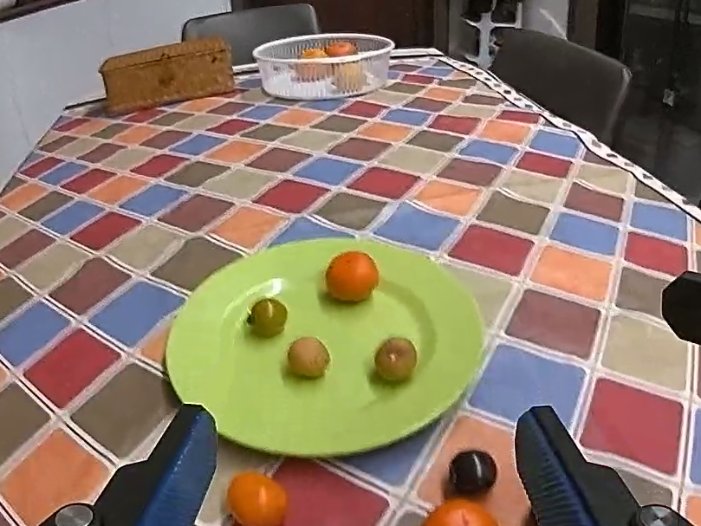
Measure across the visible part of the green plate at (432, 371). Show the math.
True size ≈ 21.6 cm
Opposite edges: (165, 348), (483, 348)
Apparent size = 483 - 165 = 318 px
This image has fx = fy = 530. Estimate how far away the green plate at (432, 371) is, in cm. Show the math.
Depth = focal length · true size / apparent size = 530 · 21.6 / 318 = 36.0 cm
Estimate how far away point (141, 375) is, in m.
0.357
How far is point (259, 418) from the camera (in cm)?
30.8
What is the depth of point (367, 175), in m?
0.614
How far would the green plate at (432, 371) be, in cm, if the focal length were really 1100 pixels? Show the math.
Depth = focal length · true size / apparent size = 1100 · 21.6 / 318 = 74.7 cm
